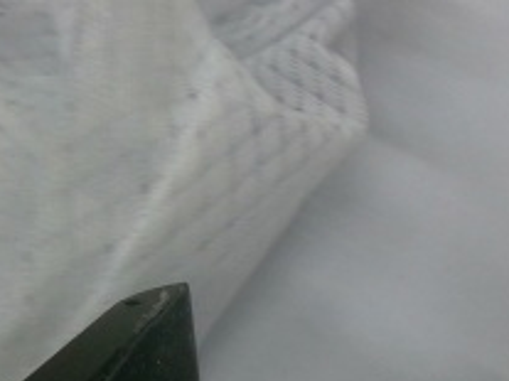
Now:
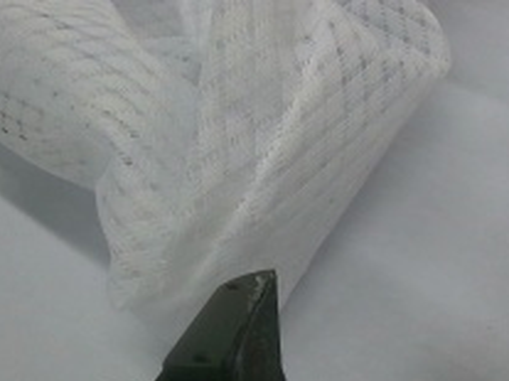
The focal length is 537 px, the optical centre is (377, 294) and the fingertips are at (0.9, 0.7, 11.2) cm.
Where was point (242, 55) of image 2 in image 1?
[98, 120]
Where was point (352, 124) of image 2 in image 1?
[241, 197]
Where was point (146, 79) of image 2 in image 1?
out of view
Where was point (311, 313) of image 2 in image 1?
[223, 370]
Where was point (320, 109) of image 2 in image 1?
[198, 183]
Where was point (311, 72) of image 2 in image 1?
[189, 140]
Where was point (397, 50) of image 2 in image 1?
[300, 113]
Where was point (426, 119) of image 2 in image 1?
[343, 183]
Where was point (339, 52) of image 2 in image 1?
[226, 116]
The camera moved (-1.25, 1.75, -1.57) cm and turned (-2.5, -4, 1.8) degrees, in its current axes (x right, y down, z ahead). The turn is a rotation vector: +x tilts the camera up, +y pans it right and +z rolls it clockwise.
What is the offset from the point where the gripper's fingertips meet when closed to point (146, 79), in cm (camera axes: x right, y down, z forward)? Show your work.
In image 1: out of view, so can't triangulate
Estimated depth ~ 13.1 cm
Right of the camera = (x - centre x) * depth / focal length = (146 - 377) * 13.1 / 537 = -5.6 cm
Down from the camera = (y - centre y) * depth / focal length = (79 - 294) * 13.1 / 537 = -5.2 cm
Offset = (right, down, depth) - fingertips = (-5.6, -5.2, 13.1) - (0.9, 0.7, 11.2) = (-6.5, -5.9, 1.9) cm
If I closed now, would that point be between the fingertips? no
